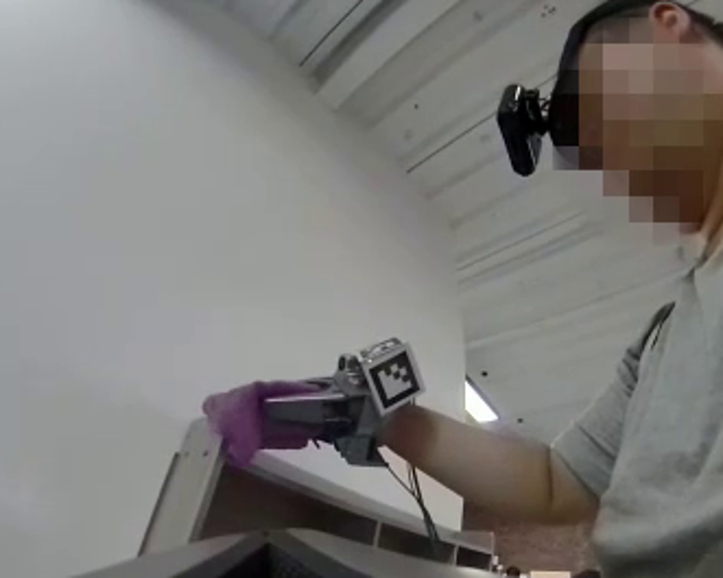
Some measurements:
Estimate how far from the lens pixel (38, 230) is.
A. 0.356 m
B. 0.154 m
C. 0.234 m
A.

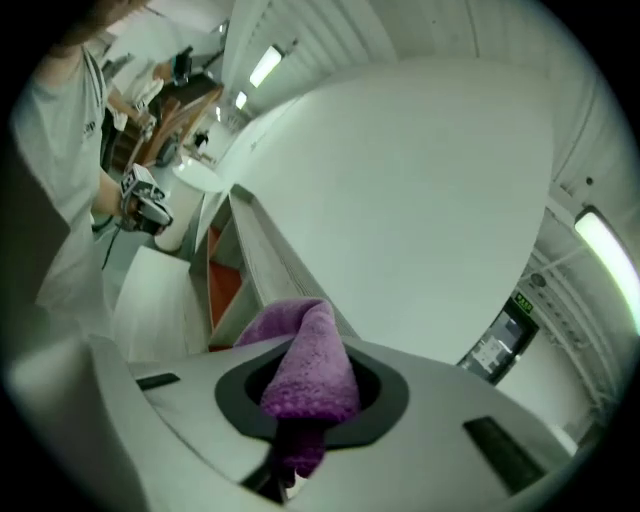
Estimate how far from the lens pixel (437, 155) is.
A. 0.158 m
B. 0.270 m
B.

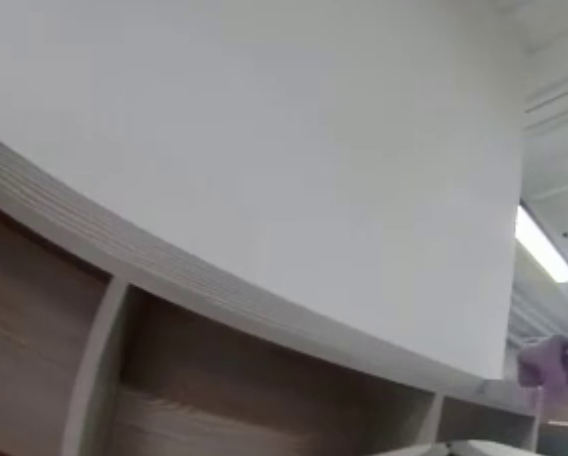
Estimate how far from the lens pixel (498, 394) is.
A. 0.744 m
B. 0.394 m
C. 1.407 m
B.

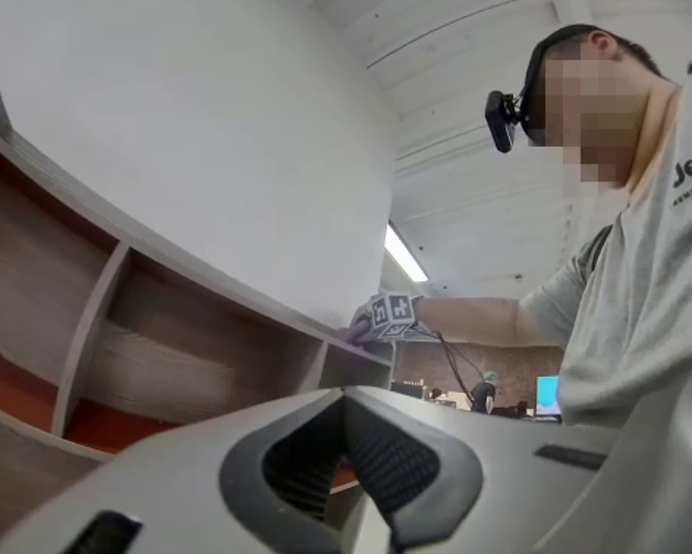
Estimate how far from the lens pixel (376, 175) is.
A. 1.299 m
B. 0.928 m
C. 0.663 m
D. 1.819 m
B.

